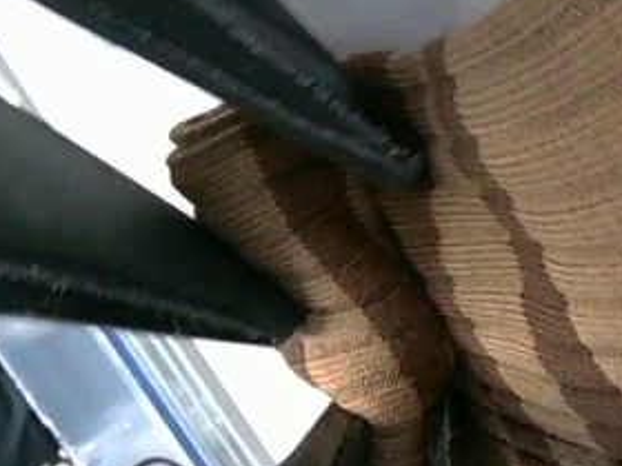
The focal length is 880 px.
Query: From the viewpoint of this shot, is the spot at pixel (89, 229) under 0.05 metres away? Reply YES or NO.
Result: NO
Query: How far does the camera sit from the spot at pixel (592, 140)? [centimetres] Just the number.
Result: 8.6
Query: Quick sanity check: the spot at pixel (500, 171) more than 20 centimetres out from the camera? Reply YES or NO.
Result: NO
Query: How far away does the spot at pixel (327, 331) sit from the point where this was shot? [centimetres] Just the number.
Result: 12.2
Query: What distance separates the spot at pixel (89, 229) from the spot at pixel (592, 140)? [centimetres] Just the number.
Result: 6.0
